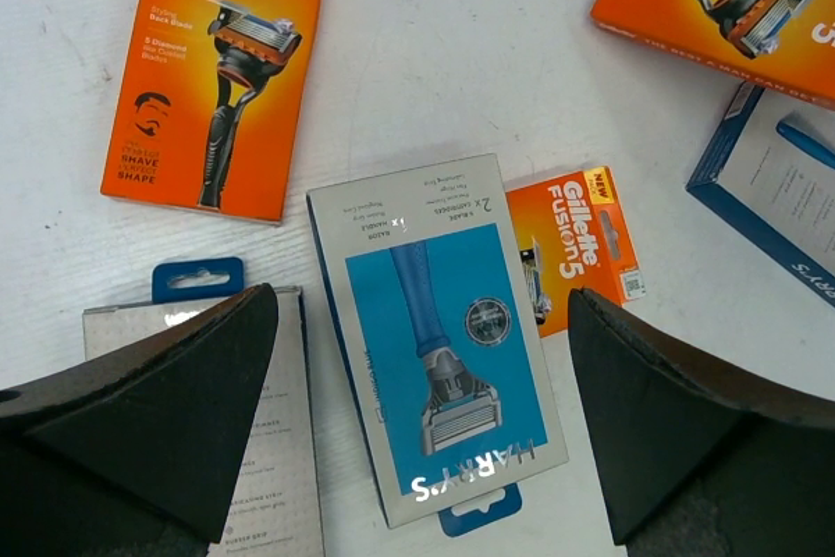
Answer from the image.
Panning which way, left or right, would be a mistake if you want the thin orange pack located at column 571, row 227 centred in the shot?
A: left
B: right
A
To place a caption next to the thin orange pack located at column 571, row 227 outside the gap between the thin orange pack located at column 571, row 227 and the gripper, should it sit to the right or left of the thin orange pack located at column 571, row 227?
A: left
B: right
B
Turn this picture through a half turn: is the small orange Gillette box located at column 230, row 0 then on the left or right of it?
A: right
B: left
A
